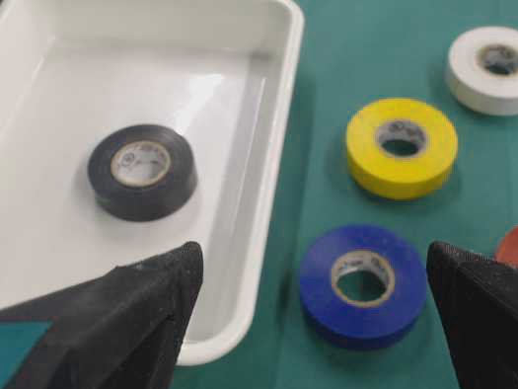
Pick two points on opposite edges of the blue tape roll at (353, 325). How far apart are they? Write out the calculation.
True span: about 7.5 cm
Edges: (363, 225), (363, 349)
Span in the image = 349 - 225 = 124 px
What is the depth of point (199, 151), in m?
0.433
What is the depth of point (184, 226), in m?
0.399
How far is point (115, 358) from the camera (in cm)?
11.4
